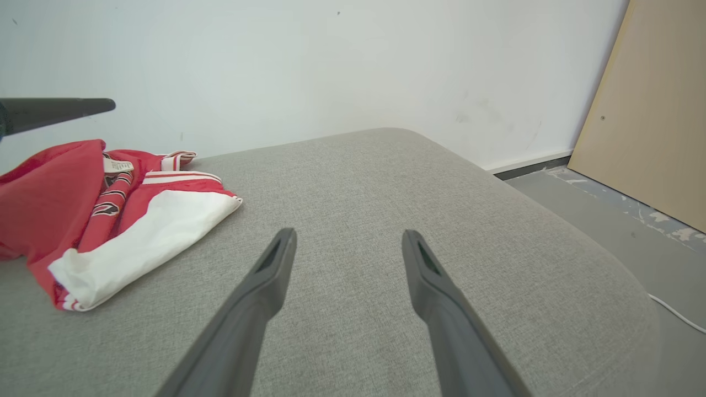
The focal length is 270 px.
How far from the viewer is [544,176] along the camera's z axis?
3.315ft

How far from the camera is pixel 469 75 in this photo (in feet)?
2.405

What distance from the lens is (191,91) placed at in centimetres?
55.2

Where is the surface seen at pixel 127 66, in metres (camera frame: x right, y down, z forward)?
(-0.415, -0.245, 0.497)

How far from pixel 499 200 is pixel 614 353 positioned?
0.165 m

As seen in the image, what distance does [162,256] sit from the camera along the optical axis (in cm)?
22.8

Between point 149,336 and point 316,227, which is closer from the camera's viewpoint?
point 149,336

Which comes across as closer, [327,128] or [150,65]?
[150,65]

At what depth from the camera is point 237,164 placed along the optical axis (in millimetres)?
399

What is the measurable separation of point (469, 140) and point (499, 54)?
0.248 m

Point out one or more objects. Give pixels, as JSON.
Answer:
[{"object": "garment", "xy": [49, 204]}]

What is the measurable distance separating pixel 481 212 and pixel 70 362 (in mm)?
356

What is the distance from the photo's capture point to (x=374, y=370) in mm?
172

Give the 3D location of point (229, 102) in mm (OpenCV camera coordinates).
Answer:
(-258, -203, 585)

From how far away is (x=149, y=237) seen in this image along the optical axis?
23.8 centimetres

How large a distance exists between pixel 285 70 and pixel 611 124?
3.474 feet

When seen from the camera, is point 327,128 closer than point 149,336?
No

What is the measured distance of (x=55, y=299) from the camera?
7.36 inches
